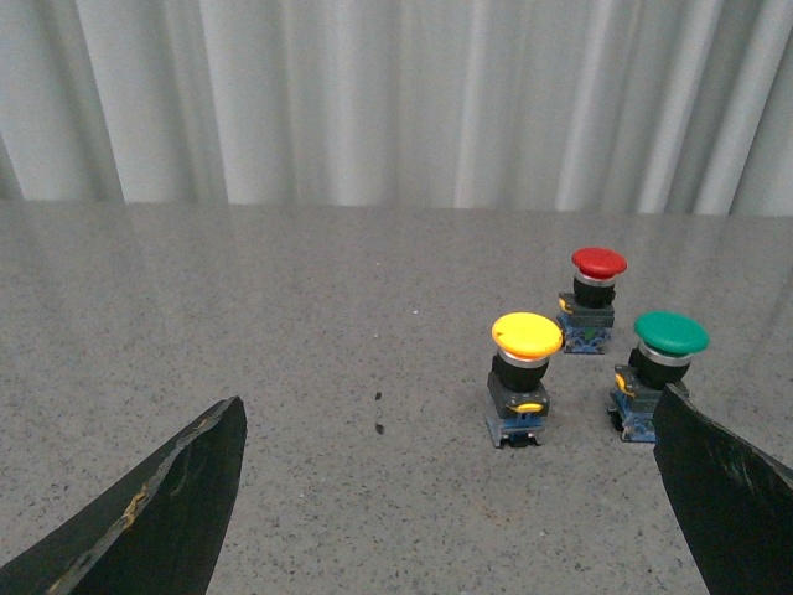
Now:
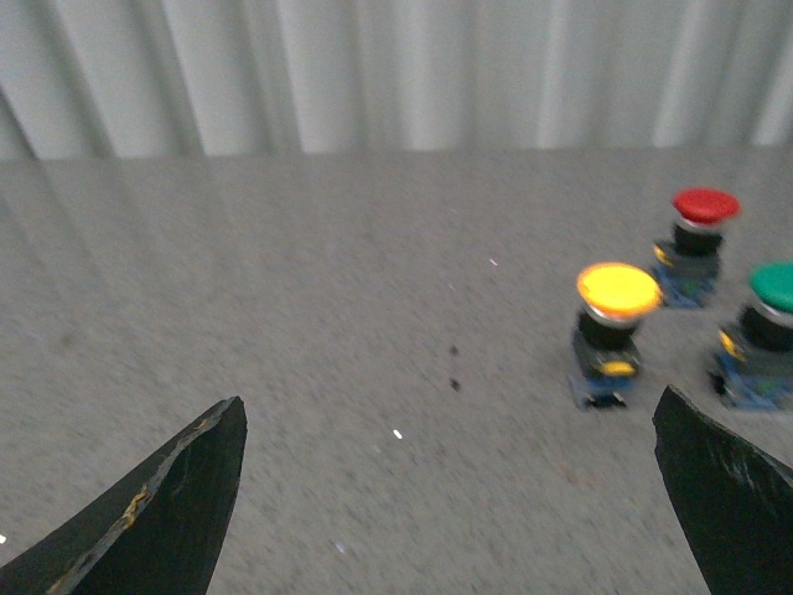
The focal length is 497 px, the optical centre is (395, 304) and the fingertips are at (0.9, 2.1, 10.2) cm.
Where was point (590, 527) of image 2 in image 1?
[509, 560]
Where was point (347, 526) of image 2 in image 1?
[270, 574]
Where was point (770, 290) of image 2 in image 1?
[651, 335]
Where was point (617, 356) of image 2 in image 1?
[529, 397]
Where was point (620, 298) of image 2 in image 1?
[529, 342]
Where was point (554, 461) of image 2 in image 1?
[474, 499]
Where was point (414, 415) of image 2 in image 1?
[340, 460]
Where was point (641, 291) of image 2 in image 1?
[547, 336]
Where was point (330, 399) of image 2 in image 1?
[254, 448]
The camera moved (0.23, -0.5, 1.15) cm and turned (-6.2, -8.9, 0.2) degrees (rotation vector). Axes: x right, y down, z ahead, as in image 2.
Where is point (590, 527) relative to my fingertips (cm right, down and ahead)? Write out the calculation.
In image 1: (509, 560)
Lens distortion: small
Corrected for the turn = (509, 560) rotated by (6.2, 8.9, -0.2) degrees = (587, 505)
Parallax in y = 505 − 527 = -22 px
Pixels from centre = 505 − 304 = 201 px
Depth = (focal length × move down − pixels from centre × move ahead) / parallax = (497 × (-0.5) − 201 × 1.15) / (-22) = (-248.5 − 231.15) / (-22) = -479.65 / (-22) = 21.8 cm
Right of the camera = (x − centre x) × depth / focal length = (590 − 395) × 21.8 / 497 = 8.6 cm
Down from the camera = (y − centre y) × depth / focal length = (527 − 304) × 21.8 / 497 = 9.8 cm
Offset = (right, down, depth) − fingertips = (8.6, 9.8, 21.8) − (0.9, 2.1, 10.2) = (7.7, 7.7, 11.6) cm
Between the fingers? no
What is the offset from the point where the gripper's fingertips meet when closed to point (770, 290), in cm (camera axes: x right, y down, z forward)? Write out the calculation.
In image 1: (651, 335)
Lens distortion: small, but there's too little parallax to triangulate reliably
Depth by eye ≈ 23.8 cm
Right of the camera ≈ 18.2 cm
Down from the camera ≈ -0.7 cm
Offset = (right, down, depth) − fingertips = (18.2, -0.7, 23.8) − (0.9, 2.1, 10.2) = (17.3, -2.8, 13.6) cm
Between the fingers? no
